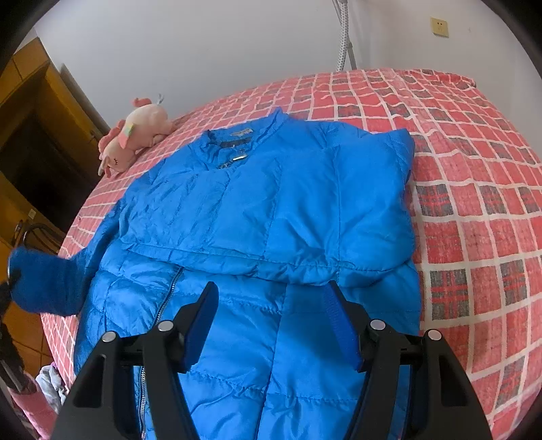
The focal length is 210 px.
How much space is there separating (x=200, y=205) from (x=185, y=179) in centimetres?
9.5

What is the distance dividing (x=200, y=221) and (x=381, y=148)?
0.669 feet

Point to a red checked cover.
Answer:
[474,190]

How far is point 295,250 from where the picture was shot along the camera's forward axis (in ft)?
0.570

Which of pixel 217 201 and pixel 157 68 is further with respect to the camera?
pixel 157 68

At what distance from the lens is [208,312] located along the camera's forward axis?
96 millimetres

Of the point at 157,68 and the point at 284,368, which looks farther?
the point at 157,68

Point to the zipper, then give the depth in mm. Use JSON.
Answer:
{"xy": [169, 291], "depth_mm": 198}

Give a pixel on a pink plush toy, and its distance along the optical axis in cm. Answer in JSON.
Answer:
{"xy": [136, 135], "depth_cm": 52.9}

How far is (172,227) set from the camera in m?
0.225

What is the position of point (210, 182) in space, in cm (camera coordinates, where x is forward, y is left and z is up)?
(26.9, 8.1, 6.6)

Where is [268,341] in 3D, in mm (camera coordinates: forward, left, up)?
(139, 2, -81)

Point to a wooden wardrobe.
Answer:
[30, 112]

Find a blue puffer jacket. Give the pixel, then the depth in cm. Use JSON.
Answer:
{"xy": [271, 203], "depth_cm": 20.9}

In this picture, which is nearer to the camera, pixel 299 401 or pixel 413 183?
pixel 299 401

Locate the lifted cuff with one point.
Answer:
[44, 281]

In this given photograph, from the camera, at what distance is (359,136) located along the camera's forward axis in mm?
233

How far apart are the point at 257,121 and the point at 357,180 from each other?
0.261 metres

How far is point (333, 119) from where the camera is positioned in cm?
30.9

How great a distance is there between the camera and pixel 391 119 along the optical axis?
26.4 centimetres

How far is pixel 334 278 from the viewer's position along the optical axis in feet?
0.497

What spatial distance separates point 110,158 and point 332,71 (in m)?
0.974

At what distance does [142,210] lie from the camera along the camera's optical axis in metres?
0.275
